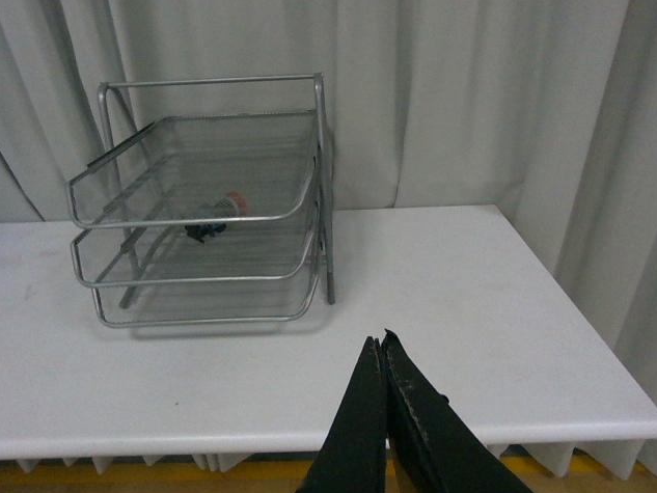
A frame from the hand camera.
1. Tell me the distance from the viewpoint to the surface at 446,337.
Roughly 48 cm
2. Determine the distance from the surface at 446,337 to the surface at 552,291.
Roughly 18 cm
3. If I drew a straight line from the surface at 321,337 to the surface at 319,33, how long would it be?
Roughly 42 cm
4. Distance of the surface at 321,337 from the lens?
Roughly 49 cm
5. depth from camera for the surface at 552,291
Roughly 55 cm
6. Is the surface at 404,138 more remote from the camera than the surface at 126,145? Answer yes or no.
Yes
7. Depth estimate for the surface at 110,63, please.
Roughly 59 cm
